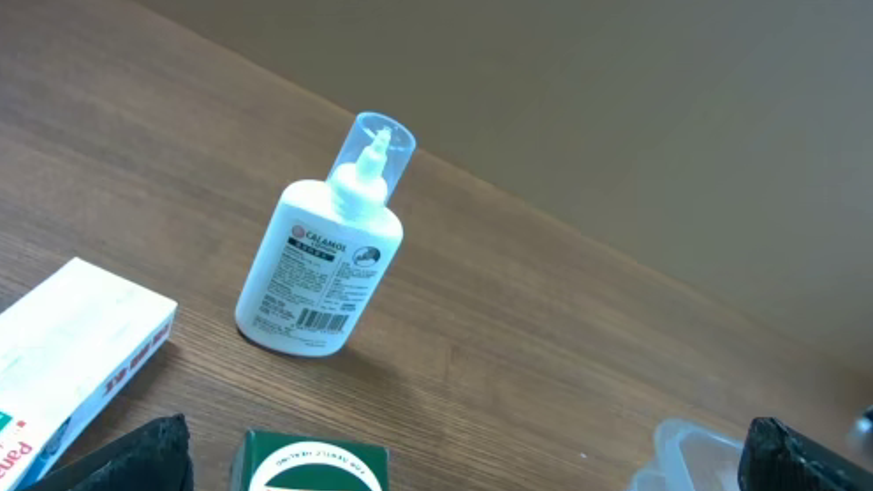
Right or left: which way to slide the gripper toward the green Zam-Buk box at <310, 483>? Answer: left
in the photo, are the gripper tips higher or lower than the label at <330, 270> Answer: lower
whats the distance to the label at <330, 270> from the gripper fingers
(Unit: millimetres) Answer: 199 millimetres
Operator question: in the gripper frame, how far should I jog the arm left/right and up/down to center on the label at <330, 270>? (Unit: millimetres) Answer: 69 millimetres left / 63 millimetres down
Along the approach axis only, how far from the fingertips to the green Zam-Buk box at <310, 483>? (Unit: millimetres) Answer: 97 millimetres
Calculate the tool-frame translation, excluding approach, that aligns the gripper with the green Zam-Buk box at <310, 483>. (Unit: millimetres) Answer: 66 millimetres left / 120 millimetres down
